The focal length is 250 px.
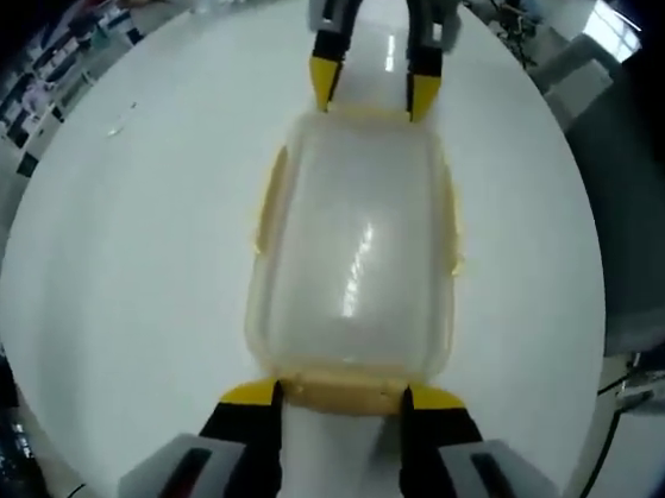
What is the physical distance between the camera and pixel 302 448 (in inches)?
4.20

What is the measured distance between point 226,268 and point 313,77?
142mm

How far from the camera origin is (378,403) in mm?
100

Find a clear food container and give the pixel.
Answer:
(353, 253)

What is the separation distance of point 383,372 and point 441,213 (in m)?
0.097

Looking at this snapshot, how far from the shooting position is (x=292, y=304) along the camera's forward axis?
0.424 ft

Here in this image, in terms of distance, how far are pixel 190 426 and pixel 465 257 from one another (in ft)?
0.671

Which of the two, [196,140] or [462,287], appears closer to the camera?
[462,287]

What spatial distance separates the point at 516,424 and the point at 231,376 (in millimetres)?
184

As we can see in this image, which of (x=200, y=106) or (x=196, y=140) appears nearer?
(x=196, y=140)

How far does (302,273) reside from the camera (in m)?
0.134

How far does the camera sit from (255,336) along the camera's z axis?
127 mm

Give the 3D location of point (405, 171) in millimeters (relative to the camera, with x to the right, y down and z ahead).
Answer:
(46, -50, 152)

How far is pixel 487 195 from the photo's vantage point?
15.3cm

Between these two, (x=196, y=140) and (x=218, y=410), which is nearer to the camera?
(x=218, y=410)

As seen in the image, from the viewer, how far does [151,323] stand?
0.134 metres

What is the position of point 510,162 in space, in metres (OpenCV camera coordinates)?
(0.149, -0.077, 0.164)

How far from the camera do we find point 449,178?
0.494 feet
